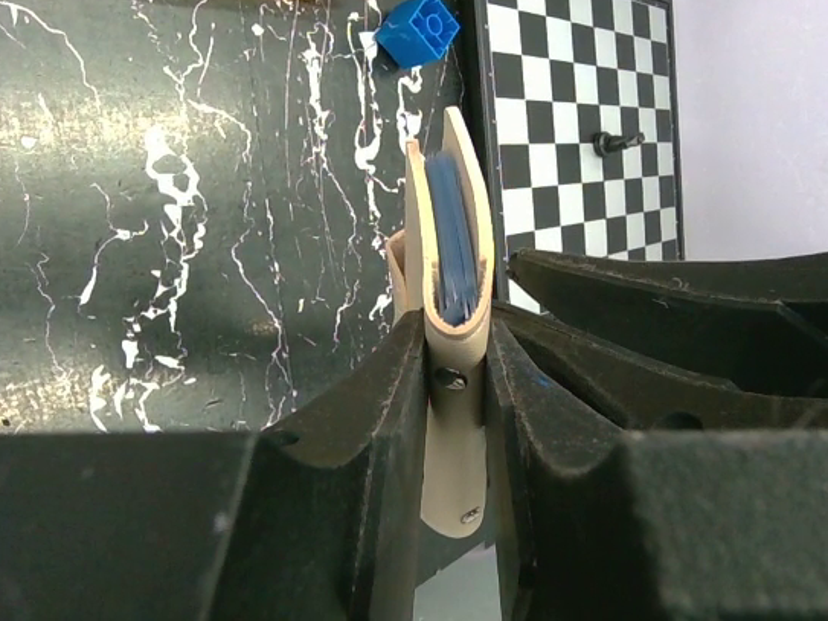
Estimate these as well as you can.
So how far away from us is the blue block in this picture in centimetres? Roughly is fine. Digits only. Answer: 38
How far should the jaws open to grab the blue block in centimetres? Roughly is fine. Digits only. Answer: 5
